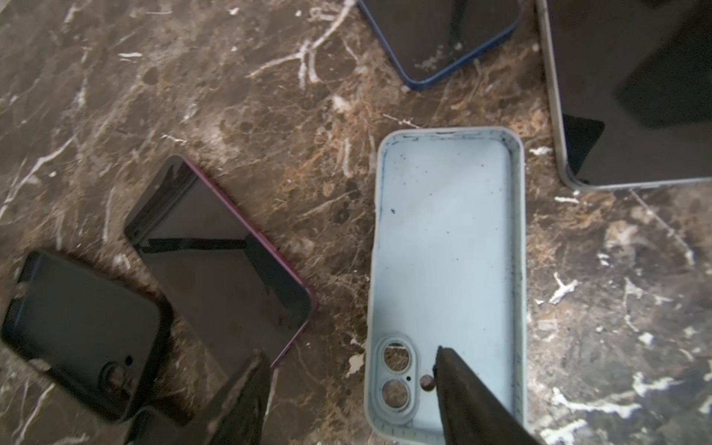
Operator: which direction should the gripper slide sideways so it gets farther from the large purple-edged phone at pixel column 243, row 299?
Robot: right
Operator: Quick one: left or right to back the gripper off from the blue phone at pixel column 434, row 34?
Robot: left
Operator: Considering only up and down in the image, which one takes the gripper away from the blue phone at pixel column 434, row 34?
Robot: down
